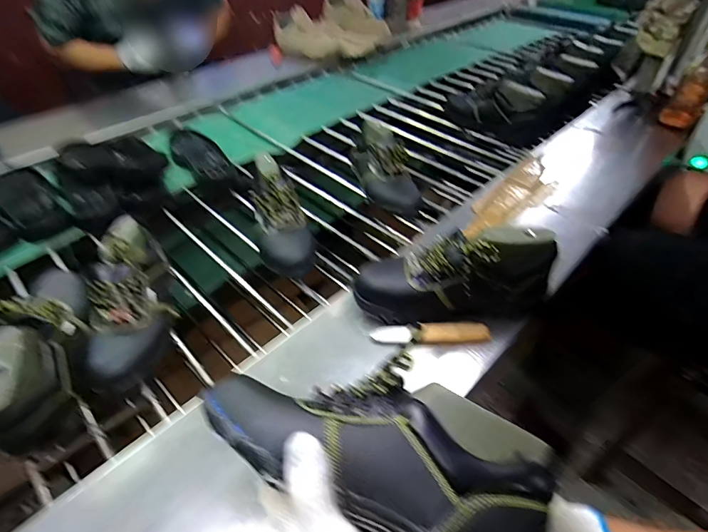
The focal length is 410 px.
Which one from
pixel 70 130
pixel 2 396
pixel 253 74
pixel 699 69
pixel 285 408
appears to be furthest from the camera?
pixel 253 74

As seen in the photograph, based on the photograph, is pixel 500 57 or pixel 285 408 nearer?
pixel 285 408

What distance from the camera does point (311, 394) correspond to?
33.7 centimetres

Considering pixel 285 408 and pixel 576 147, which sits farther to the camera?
pixel 576 147

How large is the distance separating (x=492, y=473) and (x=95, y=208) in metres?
0.86

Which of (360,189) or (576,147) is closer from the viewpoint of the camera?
(360,189)

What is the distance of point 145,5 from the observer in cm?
123.9

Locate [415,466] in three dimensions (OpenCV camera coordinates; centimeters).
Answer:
(4.3, 13.9, 28.5)

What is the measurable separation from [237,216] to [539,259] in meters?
0.61

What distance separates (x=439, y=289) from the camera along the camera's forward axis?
0.56 metres

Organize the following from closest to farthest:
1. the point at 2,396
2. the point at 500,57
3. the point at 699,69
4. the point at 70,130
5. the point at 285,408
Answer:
1. the point at 285,408
2. the point at 2,396
3. the point at 699,69
4. the point at 70,130
5. the point at 500,57

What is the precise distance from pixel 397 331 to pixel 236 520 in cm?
30.0

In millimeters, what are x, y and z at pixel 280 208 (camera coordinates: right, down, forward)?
(-127, -99, 706)

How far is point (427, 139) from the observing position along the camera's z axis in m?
1.14

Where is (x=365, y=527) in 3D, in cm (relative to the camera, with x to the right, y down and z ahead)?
(0.8, 18.1, 28.4)

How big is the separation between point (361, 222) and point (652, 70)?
1.10 m

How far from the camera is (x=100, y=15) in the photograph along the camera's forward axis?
122.2 cm

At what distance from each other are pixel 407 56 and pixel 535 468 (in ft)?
4.94

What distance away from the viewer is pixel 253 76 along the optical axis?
1.48 m

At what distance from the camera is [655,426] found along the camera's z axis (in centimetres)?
119.3

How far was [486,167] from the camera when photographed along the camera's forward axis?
3.343 feet

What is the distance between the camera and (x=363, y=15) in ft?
4.75

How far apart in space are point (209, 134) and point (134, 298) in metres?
0.70
